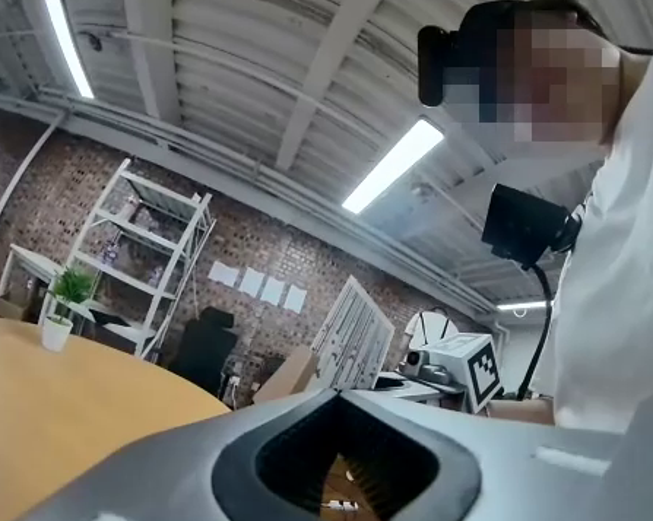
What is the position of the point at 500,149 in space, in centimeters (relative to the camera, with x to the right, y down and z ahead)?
(155.6, -104.9, 159.9)

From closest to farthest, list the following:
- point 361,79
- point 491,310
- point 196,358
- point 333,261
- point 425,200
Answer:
point 361,79, point 196,358, point 425,200, point 333,261, point 491,310

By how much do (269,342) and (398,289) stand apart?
2098mm

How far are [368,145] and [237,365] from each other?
277.1cm

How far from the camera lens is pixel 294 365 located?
0.513 ft

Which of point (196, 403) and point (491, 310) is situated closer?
point (196, 403)

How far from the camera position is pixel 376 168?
1.644m

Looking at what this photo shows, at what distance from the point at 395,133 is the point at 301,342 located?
2.506m

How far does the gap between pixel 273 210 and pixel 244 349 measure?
5.692ft

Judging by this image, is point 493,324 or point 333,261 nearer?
point 333,261

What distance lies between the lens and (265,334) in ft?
8.097

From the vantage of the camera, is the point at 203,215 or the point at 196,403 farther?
the point at 203,215

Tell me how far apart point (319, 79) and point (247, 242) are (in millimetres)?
1875

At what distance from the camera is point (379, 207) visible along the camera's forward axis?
2954 millimetres

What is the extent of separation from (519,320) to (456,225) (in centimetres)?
301.8

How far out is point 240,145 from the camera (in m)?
2.607

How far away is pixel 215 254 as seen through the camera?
2.438 metres

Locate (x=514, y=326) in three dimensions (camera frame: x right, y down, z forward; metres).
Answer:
(4.125, 1.359, 3.784)

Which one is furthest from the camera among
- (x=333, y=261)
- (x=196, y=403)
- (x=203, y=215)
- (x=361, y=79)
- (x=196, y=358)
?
(x=333, y=261)

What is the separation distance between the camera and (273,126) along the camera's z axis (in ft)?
7.286

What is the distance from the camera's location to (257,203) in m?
2.727

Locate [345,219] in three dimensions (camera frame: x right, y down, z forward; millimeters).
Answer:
(234, -513, 2738)

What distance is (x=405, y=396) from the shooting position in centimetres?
16.2
